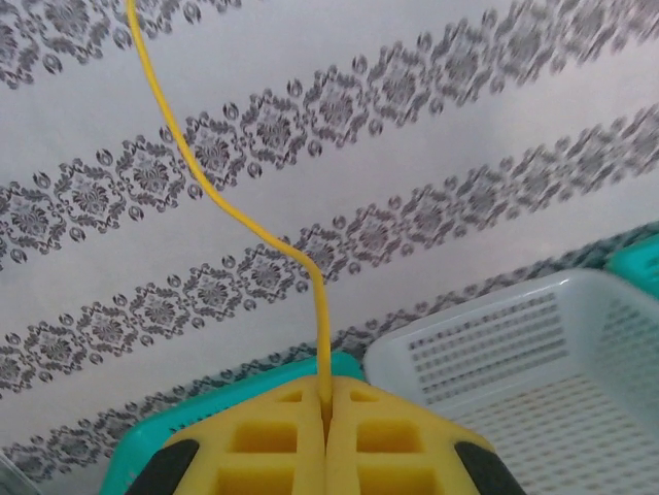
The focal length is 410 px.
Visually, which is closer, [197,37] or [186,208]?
[197,37]

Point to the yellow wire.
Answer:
(321, 339)

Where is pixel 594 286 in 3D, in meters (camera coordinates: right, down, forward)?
(0.274, 0.036, 0.405)

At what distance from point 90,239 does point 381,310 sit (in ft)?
1.014

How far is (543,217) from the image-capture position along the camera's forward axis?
17.18 inches

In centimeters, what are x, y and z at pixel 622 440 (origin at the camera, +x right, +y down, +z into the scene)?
(26.9, 17.0, 35.9)

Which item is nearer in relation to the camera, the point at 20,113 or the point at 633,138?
the point at 20,113

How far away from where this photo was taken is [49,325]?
0.414 m

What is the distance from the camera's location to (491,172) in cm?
40.8

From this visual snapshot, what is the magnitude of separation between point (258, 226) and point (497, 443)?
12.45 inches

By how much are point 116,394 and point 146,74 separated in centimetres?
34.9

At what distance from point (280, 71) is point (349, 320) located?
267 mm

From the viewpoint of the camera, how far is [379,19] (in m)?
0.339

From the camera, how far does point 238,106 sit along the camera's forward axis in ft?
1.161

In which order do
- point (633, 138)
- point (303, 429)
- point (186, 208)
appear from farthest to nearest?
1. point (633, 138)
2. point (186, 208)
3. point (303, 429)

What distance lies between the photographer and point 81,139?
1.138 feet

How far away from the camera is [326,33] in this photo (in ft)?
1.111

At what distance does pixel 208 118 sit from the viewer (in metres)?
0.354
